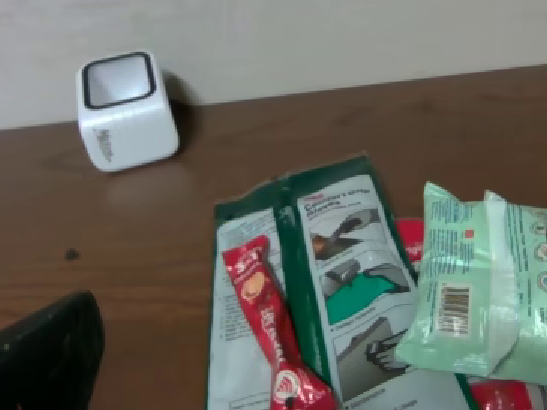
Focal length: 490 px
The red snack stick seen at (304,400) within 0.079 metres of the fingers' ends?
no

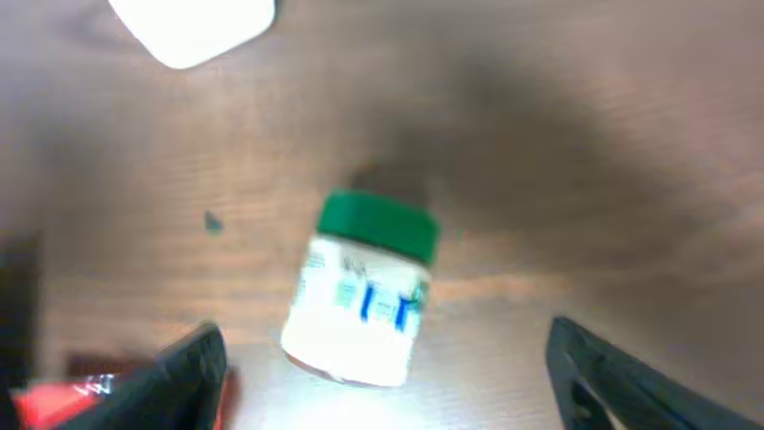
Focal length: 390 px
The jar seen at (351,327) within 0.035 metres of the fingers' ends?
no

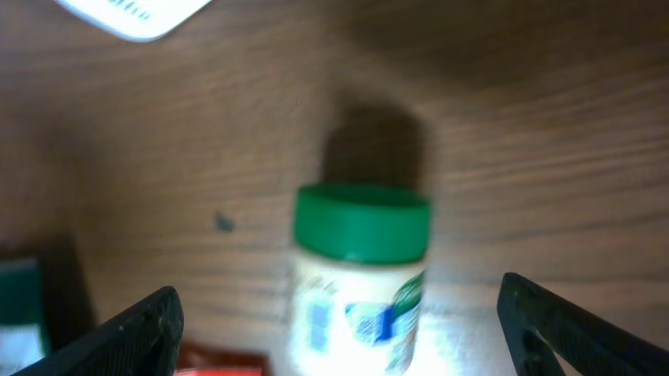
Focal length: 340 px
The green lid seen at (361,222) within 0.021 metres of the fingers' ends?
no

